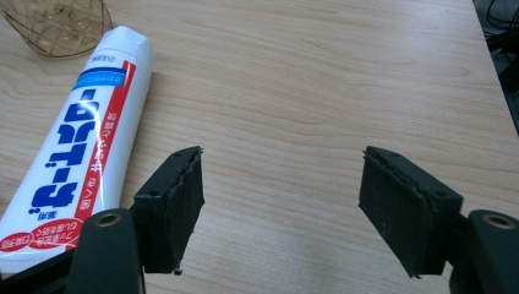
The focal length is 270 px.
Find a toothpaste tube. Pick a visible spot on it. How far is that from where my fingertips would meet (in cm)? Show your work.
Where the fingertips would meet: at (279, 167), depth ≈ 11.2 cm
Toothpaste tube: at (71, 186), depth ≈ 13.3 cm
Forward = object depth - fingertip depth = 13.3 - 11.2 = 2.1 cm
Right of the fingertips ≈ -10.3 cm
Down from the fingertips ≈ 1.1 cm
Distance = sqrt(forward^2 + right^2 + down^2) = sqrt(2.1^2 + (-10.3)^2 + 1.1^2) = 10.6 cm
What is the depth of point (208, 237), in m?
0.139
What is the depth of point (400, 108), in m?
0.192
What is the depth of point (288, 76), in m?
0.212
